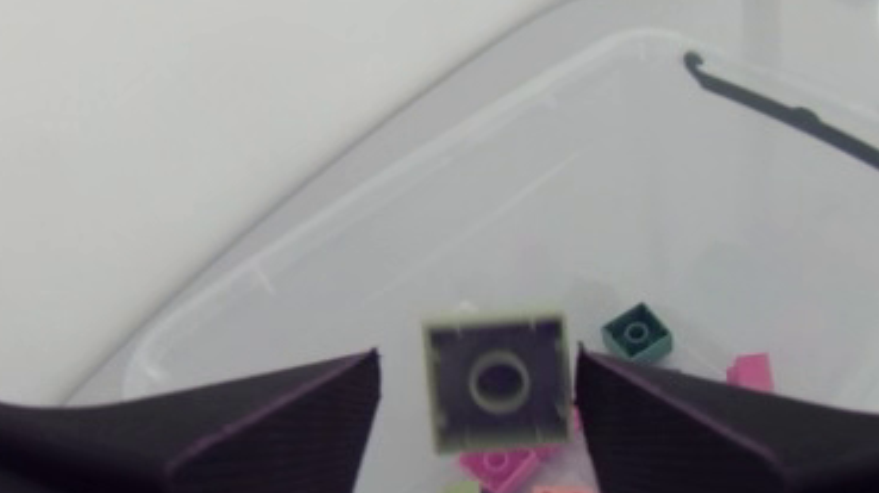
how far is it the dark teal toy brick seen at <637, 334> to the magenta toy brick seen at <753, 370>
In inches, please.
3.0 inches
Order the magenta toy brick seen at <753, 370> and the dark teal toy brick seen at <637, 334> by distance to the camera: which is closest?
the magenta toy brick
